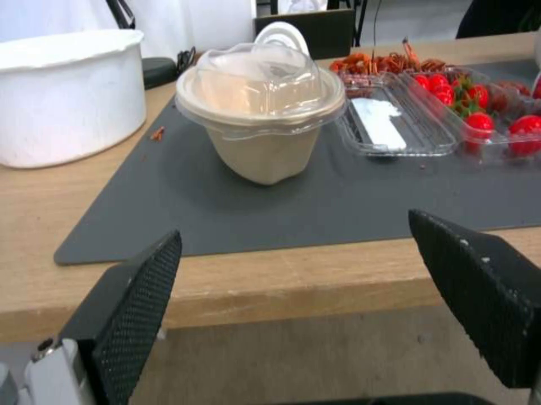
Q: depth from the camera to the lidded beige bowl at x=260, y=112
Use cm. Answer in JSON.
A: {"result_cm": 21.8}
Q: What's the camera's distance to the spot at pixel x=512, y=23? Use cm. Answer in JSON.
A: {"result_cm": 144.2}
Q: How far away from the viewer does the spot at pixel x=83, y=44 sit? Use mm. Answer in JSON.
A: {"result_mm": 450}
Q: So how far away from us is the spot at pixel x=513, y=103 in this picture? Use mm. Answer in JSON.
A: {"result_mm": 310}
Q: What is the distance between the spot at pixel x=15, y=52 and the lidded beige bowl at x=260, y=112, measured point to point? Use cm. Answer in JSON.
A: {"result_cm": 43.1}
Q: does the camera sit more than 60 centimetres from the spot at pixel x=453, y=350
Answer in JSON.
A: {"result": true}
